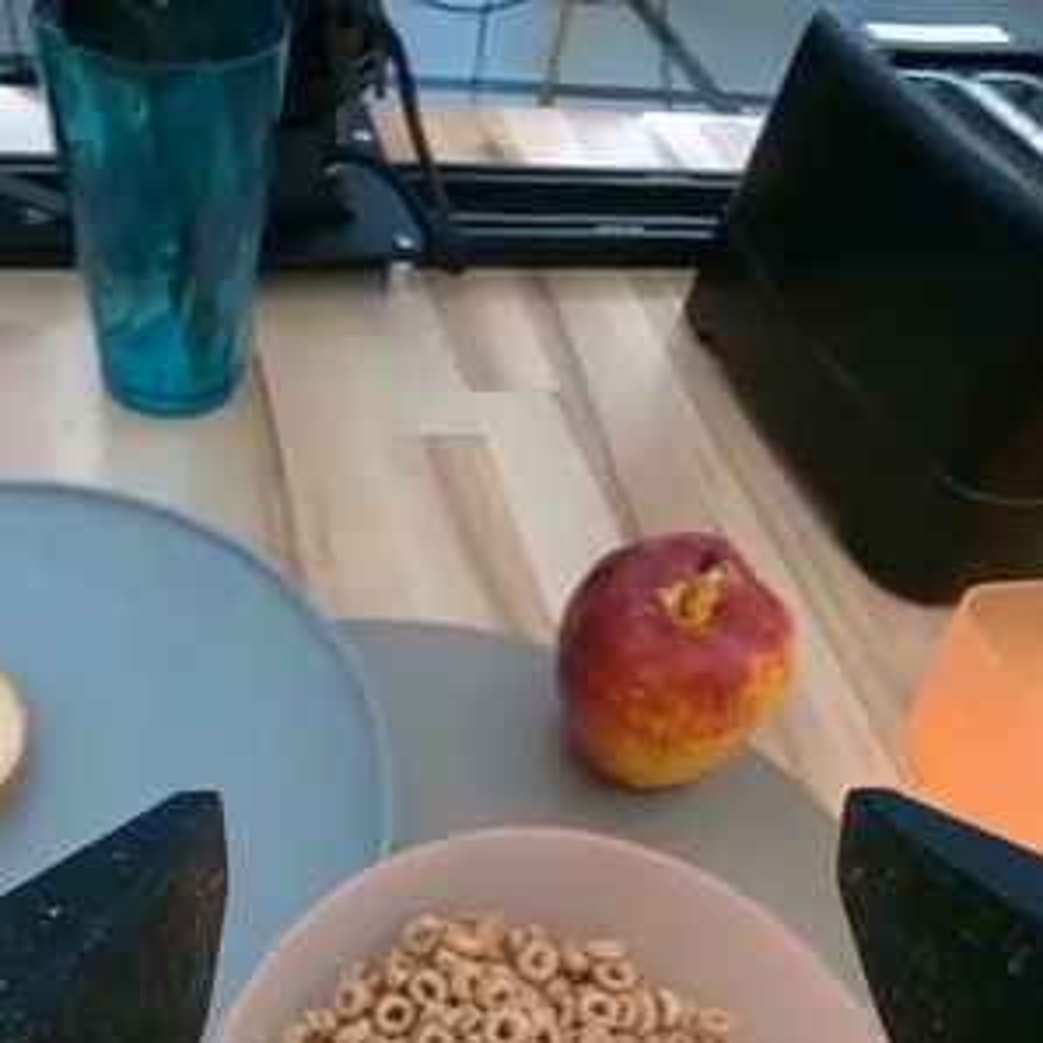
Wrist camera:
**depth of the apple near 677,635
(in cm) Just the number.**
34.7

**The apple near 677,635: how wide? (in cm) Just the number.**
8.1

